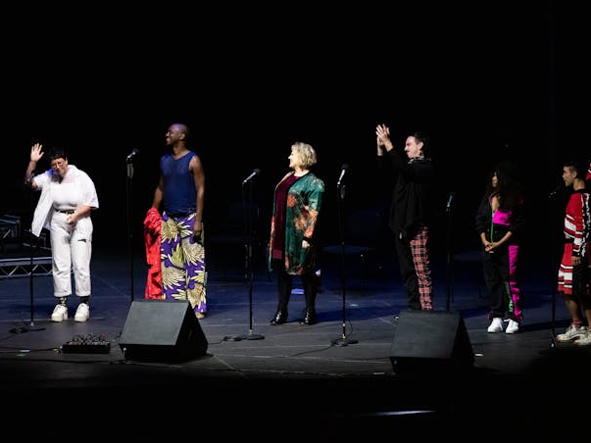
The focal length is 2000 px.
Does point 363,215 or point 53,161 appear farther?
point 363,215

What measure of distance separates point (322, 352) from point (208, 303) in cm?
448

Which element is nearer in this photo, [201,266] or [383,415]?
[383,415]

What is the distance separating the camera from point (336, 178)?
28280 millimetres

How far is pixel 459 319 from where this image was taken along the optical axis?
12.7m

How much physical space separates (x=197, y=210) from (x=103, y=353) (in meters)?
2.61

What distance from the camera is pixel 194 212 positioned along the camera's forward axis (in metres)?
17.0

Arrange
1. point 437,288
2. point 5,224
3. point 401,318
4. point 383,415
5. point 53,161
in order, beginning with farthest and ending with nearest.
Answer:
1. point 5,224
2. point 437,288
3. point 53,161
4. point 401,318
5. point 383,415

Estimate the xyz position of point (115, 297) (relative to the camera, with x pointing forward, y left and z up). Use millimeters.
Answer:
(19562, 1765, -743)

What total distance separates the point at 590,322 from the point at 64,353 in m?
3.90

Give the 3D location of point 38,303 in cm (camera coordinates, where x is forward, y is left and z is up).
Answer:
(1884, 242, -77)

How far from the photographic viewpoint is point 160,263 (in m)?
17.2

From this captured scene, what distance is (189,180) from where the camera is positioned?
16844 mm

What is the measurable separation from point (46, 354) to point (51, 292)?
5.58 meters

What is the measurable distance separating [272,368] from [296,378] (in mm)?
872

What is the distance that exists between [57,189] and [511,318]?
396 centimetres

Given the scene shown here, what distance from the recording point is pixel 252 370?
43.7ft

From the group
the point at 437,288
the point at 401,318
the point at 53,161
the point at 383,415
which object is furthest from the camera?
the point at 437,288

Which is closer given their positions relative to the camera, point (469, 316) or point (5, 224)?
point (469, 316)

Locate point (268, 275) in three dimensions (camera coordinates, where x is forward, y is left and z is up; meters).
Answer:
(22.46, 0.31, -0.61)

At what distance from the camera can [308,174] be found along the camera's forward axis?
16.4 metres

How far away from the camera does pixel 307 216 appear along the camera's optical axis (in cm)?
1647

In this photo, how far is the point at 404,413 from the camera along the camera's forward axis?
9.80 m
